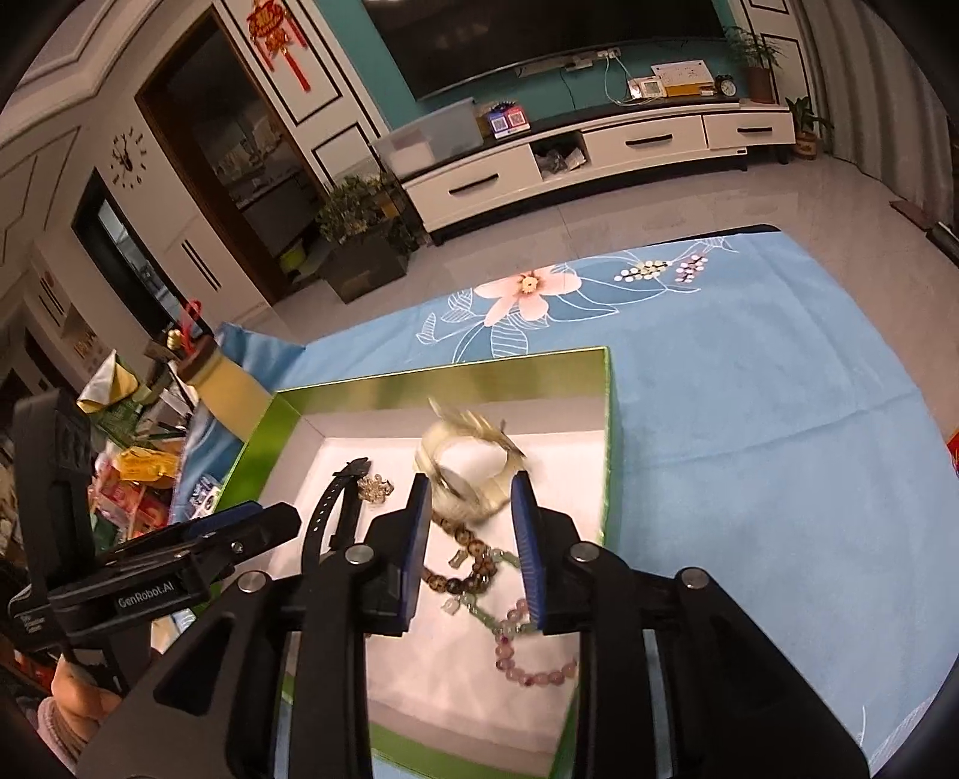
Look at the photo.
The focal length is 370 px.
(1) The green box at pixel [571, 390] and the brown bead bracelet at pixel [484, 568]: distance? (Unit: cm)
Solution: approximately 11.3 cm
